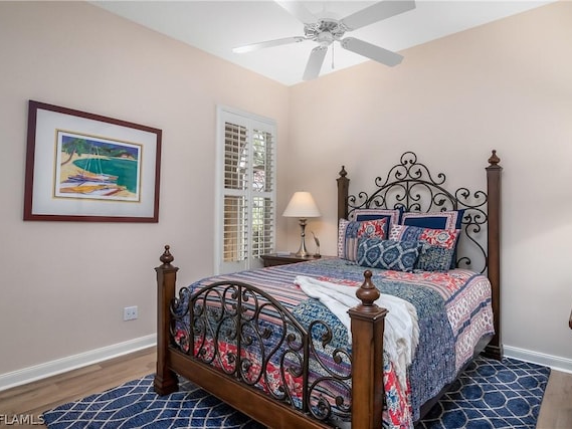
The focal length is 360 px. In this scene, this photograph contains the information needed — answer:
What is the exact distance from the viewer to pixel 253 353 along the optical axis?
6.16 ft

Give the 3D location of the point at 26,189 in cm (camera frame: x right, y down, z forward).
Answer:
(-182, -18, 259)

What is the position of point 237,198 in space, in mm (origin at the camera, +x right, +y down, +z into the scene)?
(-538, -180, 4059)

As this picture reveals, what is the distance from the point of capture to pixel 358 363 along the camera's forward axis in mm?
1396

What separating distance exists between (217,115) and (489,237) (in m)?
2.86

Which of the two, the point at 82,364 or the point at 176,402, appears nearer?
the point at 176,402

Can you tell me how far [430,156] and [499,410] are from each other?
2174 mm

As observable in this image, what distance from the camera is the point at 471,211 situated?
3172 mm

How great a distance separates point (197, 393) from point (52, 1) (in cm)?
301

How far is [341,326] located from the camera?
1.55 m

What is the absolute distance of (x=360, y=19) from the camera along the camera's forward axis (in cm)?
219

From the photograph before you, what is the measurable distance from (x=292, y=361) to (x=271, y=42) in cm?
203

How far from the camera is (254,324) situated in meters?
1.86

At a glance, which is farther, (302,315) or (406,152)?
(406,152)

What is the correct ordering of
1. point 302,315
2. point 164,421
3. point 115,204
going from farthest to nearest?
point 115,204
point 164,421
point 302,315

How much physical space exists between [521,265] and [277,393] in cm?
231

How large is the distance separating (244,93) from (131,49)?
4.29ft

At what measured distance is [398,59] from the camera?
2651 millimetres

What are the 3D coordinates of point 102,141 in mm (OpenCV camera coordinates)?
(-1494, -596, 2981)

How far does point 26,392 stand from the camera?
245cm

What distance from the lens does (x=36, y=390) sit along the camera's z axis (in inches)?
97.4

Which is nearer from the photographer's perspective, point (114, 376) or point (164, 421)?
point (164, 421)

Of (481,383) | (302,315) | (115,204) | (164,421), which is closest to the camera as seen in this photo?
(302,315)
